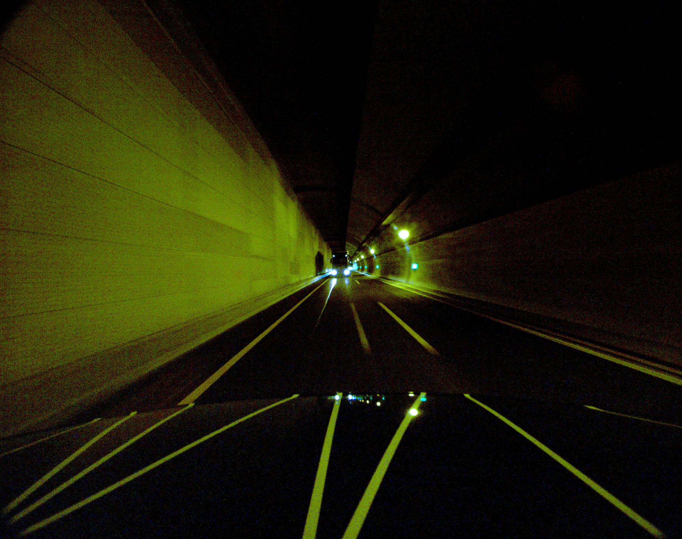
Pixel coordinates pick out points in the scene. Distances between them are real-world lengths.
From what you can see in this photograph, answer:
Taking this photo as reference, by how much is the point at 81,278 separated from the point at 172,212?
2.55 meters

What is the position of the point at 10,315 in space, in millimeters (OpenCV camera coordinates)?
(-3836, 539, 2862)

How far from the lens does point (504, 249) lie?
8395 mm

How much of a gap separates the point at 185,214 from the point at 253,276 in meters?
4.78

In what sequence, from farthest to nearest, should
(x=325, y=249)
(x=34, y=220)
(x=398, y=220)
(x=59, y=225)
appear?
(x=325, y=249) > (x=398, y=220) > (x=59, y=225) > (x=34, y=220)

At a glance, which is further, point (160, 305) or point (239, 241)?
point (239, 241)

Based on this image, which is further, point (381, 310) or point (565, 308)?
point (381, 310)

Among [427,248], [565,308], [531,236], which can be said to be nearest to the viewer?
[565,308]

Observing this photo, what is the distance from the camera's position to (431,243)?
1482cm

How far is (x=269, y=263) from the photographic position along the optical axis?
519 inches

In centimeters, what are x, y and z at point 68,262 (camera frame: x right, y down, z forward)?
(-386, -11, 350)

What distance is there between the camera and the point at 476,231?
9.84 m

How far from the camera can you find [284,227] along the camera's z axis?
1696 cm

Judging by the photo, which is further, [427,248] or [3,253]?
[427,248]

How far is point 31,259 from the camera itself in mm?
3075

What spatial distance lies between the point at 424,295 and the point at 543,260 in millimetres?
6631

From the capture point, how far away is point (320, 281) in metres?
28.0

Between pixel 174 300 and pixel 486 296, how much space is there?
9.89 metres

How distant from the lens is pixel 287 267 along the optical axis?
1738 centimetres

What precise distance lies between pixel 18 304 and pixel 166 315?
8.18 feet

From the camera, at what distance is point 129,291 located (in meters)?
4.48

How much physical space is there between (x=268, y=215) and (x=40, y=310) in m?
10.9

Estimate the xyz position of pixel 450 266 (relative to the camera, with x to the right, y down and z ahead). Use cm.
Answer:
(563, -12, 1264)
